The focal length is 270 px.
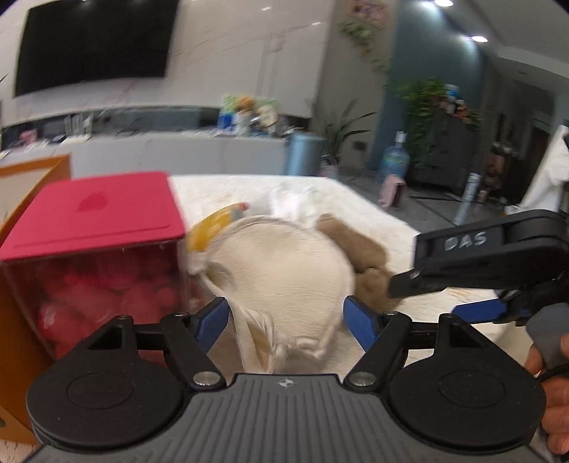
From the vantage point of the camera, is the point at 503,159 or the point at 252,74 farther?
the point at 503,159

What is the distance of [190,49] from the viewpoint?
132.7 centimetres

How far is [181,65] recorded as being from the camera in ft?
4.487

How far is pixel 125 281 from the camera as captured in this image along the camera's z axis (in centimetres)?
11.9

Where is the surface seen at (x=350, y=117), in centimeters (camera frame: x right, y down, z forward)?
(56.3, -104.4, 209.6)

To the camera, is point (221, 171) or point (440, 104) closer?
point (221, 171)

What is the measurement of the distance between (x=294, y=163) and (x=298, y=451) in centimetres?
171.6

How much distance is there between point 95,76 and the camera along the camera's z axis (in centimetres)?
106.9

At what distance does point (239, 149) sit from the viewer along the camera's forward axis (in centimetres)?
162.8

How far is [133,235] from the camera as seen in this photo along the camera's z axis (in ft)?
0.376

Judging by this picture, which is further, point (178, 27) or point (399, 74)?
point (399, 74)

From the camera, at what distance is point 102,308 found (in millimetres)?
118

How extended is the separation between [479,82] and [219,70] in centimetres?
349.2

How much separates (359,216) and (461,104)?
3052 mm

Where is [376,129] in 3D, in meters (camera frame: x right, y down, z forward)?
(0.860, -1.026, 2.267)

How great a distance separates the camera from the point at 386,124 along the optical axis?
2.277 m

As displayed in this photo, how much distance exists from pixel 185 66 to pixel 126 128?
0.564 m
